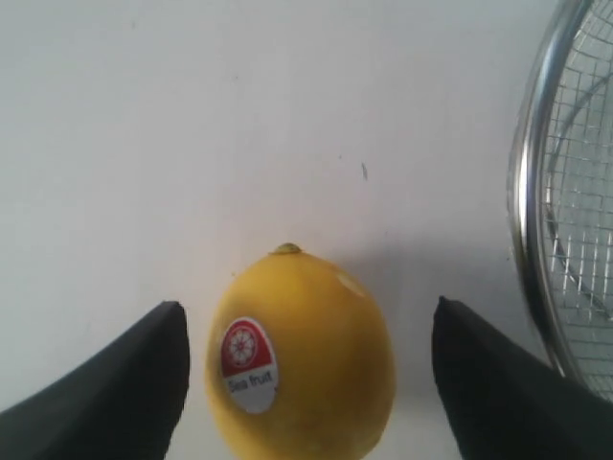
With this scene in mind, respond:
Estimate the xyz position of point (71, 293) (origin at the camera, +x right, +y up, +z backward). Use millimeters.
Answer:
(-81, -29, -165)

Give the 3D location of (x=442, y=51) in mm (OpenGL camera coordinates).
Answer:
(55, 63, -190)

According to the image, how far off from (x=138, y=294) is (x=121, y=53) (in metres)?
0.085

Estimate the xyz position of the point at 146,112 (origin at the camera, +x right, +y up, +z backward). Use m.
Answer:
(-0.057, 0.034, -0.168)

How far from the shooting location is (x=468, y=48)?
192mm

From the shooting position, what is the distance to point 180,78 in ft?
0.559

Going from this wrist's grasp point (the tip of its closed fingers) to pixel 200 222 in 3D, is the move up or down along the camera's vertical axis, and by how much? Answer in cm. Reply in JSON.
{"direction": "up", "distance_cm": 2.7}

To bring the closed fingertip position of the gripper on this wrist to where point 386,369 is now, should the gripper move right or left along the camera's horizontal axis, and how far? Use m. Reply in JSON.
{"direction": "right", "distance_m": 0.022}

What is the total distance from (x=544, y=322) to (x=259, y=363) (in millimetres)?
74

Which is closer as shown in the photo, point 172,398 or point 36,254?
point 172,398

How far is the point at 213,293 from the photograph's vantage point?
0.571ft

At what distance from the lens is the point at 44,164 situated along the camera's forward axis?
163mm

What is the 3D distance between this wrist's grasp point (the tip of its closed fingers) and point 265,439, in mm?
29

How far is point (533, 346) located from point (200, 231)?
14.4cm

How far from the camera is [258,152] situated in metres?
0.176

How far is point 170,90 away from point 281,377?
10.7 cm

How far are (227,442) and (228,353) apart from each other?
25mm

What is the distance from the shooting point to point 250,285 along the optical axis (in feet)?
0.443

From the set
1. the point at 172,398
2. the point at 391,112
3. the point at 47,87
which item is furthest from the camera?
the point at 391,112

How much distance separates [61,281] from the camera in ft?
0.539

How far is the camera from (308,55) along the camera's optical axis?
0.179 m

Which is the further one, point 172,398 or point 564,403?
point 172,398

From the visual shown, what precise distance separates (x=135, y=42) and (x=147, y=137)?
0.109ft

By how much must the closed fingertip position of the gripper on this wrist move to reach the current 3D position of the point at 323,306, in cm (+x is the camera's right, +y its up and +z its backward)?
(0.3, 0.5, -0.9)

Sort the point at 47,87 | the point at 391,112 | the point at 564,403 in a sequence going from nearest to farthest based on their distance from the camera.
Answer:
the point at 564,403 → the point at 47,87 → the point at 391,112

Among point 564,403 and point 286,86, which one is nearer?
point 564,403

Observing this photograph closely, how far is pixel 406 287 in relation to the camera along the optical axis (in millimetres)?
189
